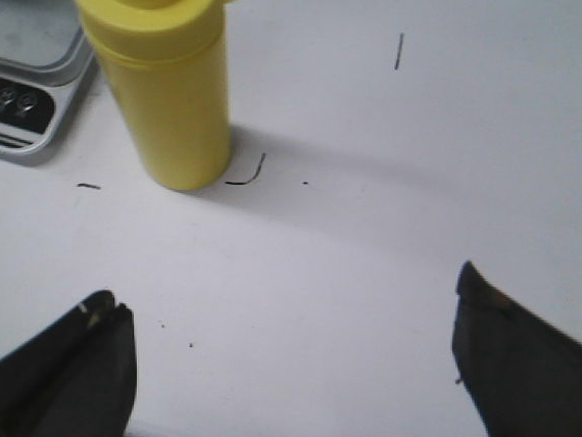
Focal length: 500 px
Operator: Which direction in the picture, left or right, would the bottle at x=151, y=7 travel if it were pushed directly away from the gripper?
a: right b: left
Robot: b
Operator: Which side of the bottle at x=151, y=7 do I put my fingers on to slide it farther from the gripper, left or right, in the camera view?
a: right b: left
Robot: a
